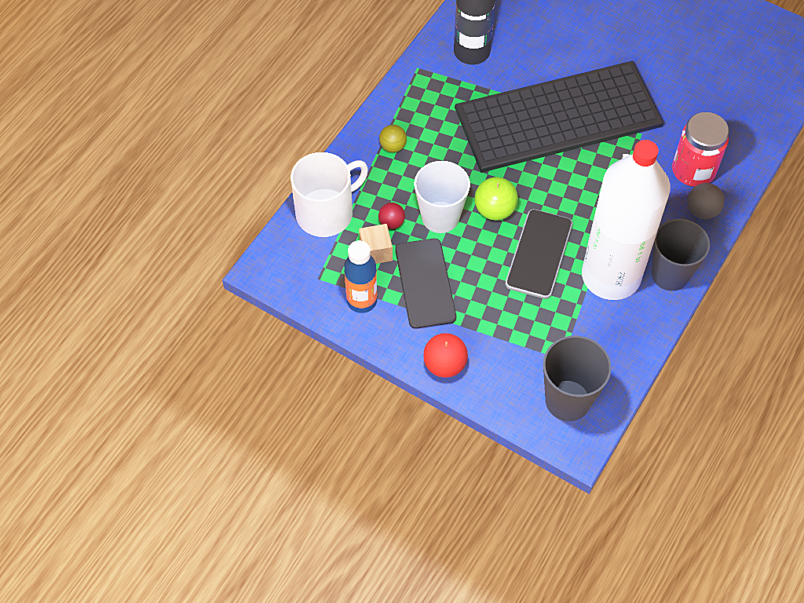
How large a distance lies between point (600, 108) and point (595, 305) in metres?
0.34

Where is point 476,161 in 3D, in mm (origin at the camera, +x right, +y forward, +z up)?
(115, 1993, 217)

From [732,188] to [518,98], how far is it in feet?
1.18

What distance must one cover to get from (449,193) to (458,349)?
278 mm

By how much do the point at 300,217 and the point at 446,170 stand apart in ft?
0.74

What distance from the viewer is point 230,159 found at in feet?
9.68

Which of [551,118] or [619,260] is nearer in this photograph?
[619,260]

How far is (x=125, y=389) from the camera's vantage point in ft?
8.76

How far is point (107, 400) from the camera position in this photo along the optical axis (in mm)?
2658

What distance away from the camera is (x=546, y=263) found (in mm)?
1897

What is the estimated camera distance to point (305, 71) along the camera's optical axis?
10.090 feet

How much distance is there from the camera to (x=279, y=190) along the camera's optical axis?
2.91 meters

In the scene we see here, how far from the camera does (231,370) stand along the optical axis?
269.2cm

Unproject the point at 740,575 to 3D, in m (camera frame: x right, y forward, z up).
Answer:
(0.651, 2.477, -0.527)

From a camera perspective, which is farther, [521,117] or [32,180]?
[32,180]

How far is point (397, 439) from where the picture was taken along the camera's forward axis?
8.582ft

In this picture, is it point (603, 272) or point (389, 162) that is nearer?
point (603, 272)
